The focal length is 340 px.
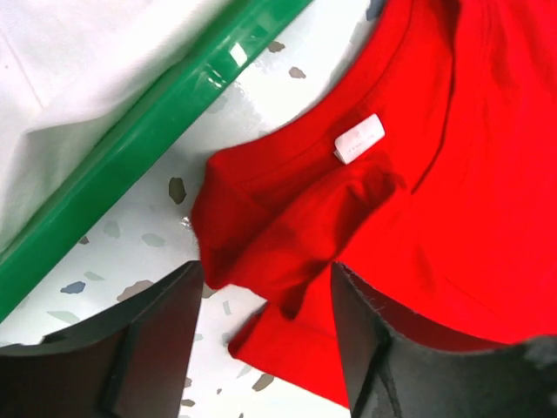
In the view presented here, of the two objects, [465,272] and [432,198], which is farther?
[465,272]

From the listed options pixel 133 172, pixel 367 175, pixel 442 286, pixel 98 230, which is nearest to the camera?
pixel 133 172

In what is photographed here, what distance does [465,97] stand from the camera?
0.198 metres

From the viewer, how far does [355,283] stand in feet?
0.374

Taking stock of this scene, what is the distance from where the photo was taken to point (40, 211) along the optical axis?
0.340 feet

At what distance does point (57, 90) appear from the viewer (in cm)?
12.9

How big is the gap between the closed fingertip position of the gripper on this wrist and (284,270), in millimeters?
42

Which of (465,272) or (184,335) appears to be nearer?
(184,335)

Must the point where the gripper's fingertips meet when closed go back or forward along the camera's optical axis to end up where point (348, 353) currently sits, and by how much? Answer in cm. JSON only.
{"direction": "back", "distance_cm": 3.8}

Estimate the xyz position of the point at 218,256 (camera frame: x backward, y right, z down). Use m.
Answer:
(-0.175, -0.034, 0.023)

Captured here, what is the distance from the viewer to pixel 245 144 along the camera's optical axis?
0.169 metres

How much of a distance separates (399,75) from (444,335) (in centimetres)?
14.6

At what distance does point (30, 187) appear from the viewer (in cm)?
10.0

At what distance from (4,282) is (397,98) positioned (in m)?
0.185

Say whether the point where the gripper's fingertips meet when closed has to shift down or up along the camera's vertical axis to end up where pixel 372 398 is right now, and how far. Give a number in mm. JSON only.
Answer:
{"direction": "down", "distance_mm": 22}

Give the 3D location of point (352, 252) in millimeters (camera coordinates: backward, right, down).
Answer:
(-192, 38, 23)

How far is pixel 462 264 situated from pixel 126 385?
9.79 inches

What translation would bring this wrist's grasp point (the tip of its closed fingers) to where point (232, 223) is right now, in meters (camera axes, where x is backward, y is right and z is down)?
(-0.024, -0.018, -0.019)

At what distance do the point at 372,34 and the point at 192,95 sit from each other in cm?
11.1

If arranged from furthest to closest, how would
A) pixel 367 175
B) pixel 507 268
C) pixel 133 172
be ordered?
pixel 507 268, pixel 367 175, pixel 133 172

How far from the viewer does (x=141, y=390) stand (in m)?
0.083

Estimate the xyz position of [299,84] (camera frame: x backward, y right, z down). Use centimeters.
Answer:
(-16.8, 0.8, -6.3)

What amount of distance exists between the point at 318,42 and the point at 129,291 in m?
0.160

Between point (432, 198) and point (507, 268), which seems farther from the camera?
point (507, 268)

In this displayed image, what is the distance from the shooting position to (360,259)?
0.199m

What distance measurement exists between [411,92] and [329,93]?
48mm

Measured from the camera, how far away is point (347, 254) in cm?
19.1
